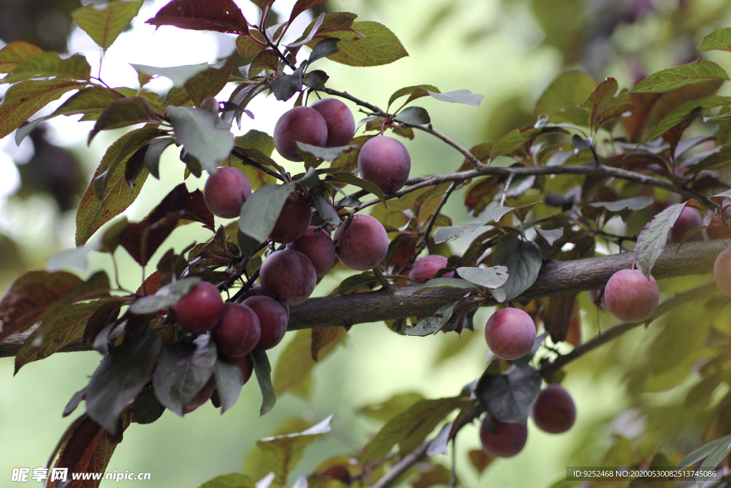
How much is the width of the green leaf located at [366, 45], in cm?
3 cm.

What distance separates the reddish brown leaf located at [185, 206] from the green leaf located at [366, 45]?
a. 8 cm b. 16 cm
b.

